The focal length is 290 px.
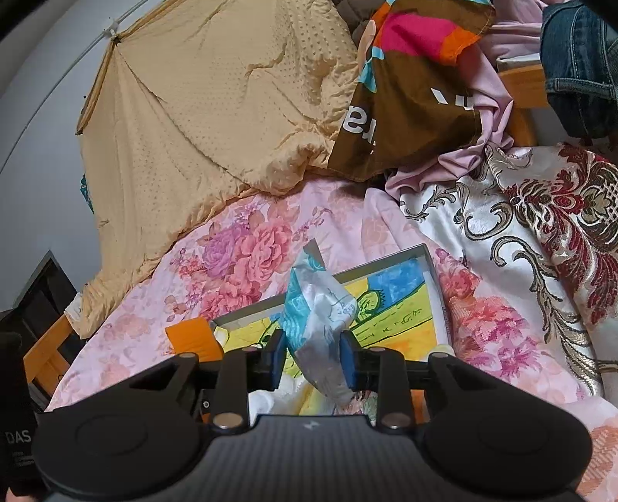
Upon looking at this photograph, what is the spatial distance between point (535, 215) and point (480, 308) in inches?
3.55

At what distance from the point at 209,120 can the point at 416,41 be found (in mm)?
695

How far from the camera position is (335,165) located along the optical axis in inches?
20.46

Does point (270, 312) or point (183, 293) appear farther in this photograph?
point (183, 293)

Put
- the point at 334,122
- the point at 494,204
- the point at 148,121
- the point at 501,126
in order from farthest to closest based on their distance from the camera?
the point at 148,121 > the point at 334,122 > the point at 501,126 > the point at 494,204

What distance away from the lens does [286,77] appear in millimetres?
732

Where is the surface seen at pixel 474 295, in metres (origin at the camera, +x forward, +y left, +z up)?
(0.223, -0.142, -0.024)

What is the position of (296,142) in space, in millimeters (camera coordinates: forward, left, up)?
(572, 34, 268)

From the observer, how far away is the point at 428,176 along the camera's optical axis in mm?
385

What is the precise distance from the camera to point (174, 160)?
2.604 ft

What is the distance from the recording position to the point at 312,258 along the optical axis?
0.158 meters

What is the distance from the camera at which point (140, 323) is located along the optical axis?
567mm

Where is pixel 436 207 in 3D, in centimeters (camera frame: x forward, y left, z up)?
(37.4, -17.5, 8.6)

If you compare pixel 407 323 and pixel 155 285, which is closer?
pixel 407 323

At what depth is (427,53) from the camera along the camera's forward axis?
292 mm

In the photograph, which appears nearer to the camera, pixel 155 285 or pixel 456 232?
pixel 456 232

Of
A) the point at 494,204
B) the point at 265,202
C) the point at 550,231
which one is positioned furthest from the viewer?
the point at 265,202

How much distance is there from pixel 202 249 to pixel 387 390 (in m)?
0.654

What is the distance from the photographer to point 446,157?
0.334 m

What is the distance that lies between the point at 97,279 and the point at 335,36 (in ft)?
3.321

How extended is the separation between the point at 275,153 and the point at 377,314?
437mm

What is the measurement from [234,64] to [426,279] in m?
0.940

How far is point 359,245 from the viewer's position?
44.3 centimetres
